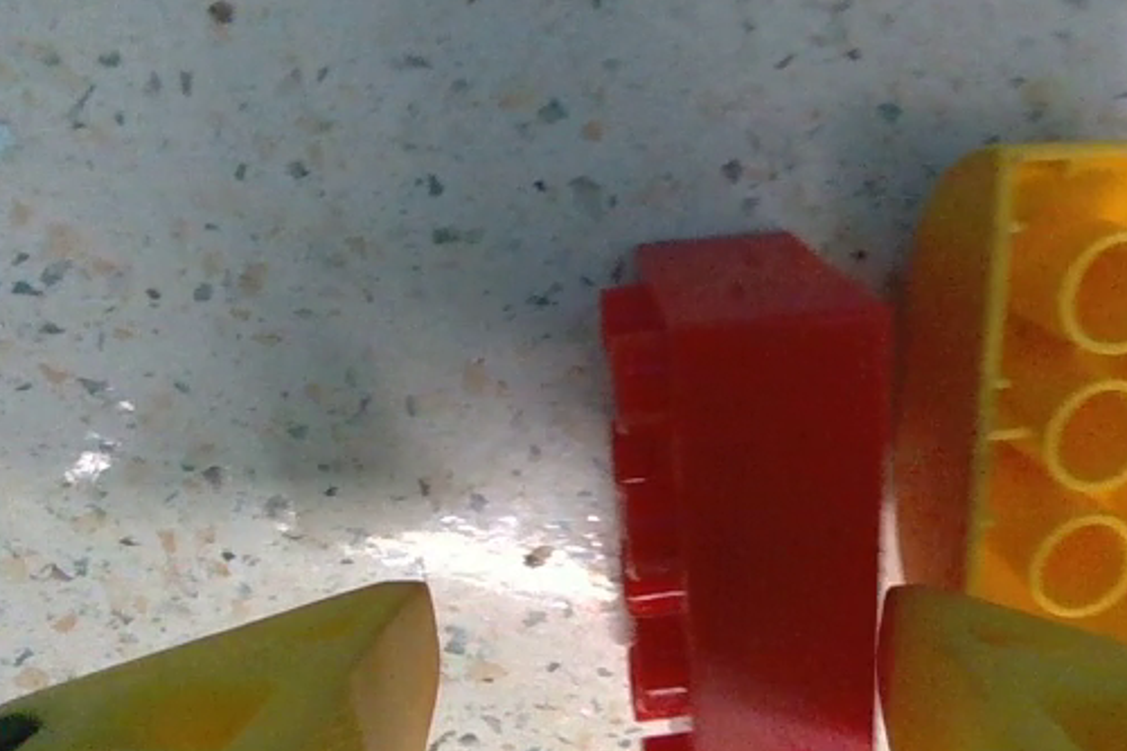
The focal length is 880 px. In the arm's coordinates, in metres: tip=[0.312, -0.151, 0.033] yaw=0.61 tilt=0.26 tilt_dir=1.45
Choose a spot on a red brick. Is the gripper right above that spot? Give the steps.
Red brick: pixel (767, 515)
Going straight down, the gripper lands at: (654, 632)
Gap right in the image ≈ 0.009 m
Gap up in the image ≈ 0.018 m
Image right, in the arm's axes = (cos(yaw), sin(yaw)) = (cos(0.61), sin(0.61)) = (0.820, 0.573)
Image up, in the arm's axes = (-sin(yaw), cos(yaw)) = (-0.573, 0.820)
Move = gap right × image right + gap up × image up = 0.009 × (0.820, 0.573) + 0.018 × (-0.573, 0.820) = (-0.003, 0.020) m
Goal = tip + move = (0.312, -0.151) + (-0.003, 0.020) = (0.309, -0.131) m
Length of the move = √((-0.003)² + 0.020²) = 0.02022 m
Lined up (within 0.02 m)? 0.02022 ≥ 0.02, so no
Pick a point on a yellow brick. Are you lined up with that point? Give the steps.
Yellow brick: pixel (1105, 402)
Going straight down, the gripper lands at: (654, 632)
Gap right in the image ≈ 0.052 m
Gap up in the image ≈ 0.021 m
Image right, in the arm's axes = (cos(yaw), sin(yaw)) = (cos(0.61), sin(0.61)) = (0.820, 0.573)
Image up, in the arm's axes = (-sin(yaw), cos(yaw)) = (-0.573, 0.820)
Move = gap right × image right + gap up × image up = 0.052 × (0.820, 0.573) + 0.021 × (-0.573, 0.820) = (0.031, 0.047) m
Goal = tip + move = (0.312, -0.151) + (0.031, 0.047) = (0.343, -0.104) m
Length of the move = √(0.031² + 0.047²) = 0.056 m
Lined up (within 0.02 m)? 0.056 ≥ 0.02, so no
